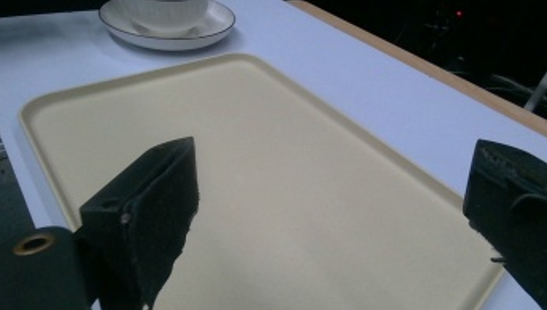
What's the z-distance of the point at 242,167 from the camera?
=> Approx. 310mm.
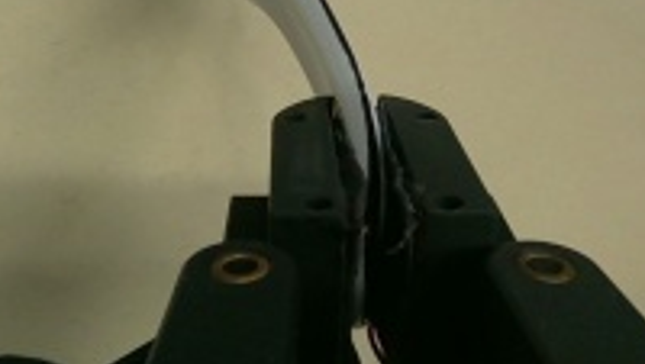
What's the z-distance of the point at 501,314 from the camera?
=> Approx. 72mm.
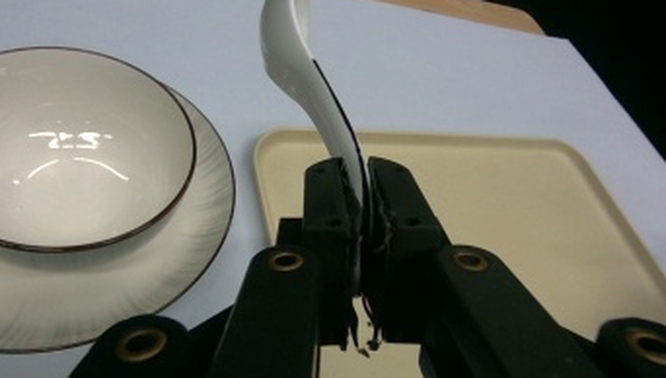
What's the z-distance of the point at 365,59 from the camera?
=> Approx. 434mm.
